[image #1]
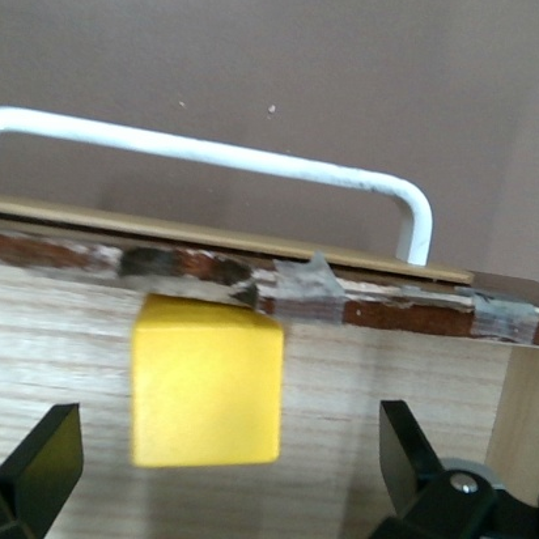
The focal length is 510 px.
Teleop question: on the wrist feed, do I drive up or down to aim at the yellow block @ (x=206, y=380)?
up
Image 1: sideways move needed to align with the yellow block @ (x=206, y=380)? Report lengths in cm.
0.7 cm left
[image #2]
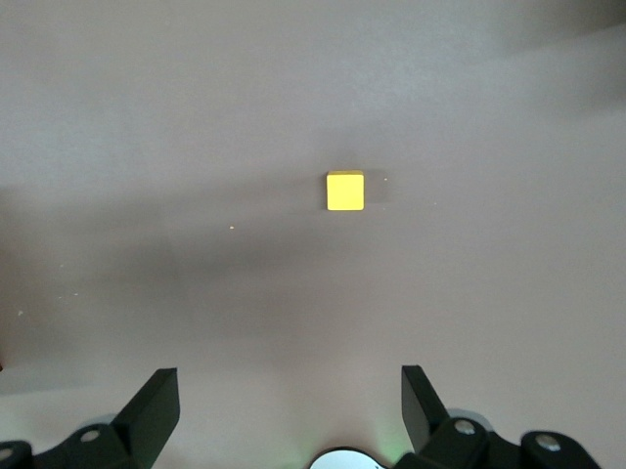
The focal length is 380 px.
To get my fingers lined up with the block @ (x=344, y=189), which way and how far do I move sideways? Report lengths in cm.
5.4 cm right
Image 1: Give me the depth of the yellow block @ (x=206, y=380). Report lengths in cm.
15.5 cm
